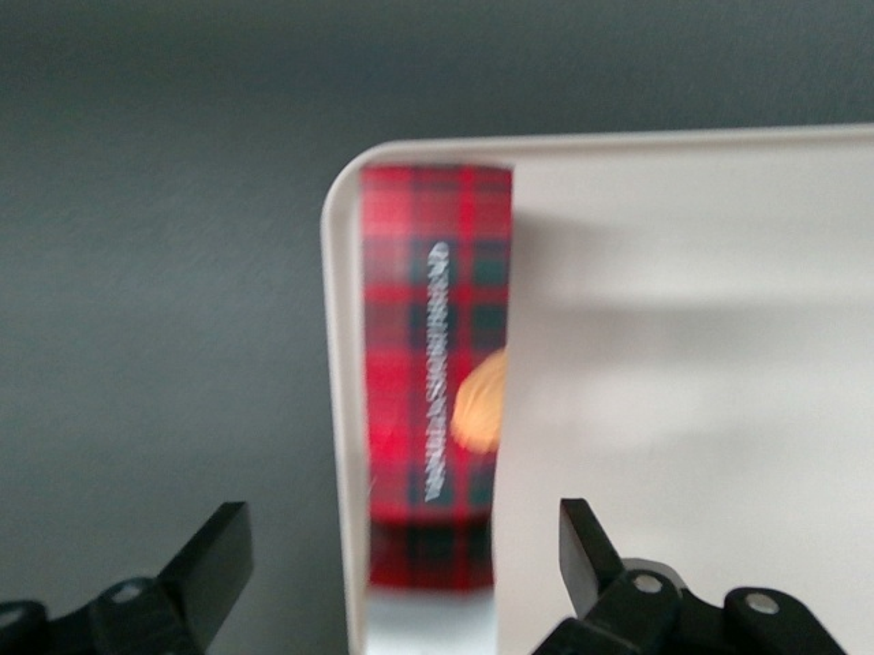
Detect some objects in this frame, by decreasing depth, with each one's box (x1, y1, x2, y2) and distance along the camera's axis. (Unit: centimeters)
1. white plastic tray: [324, 127, 874, 655]; 24.3 cm
2. red plaid snack box: [361, 165, 512, 588]; 14.1 cm

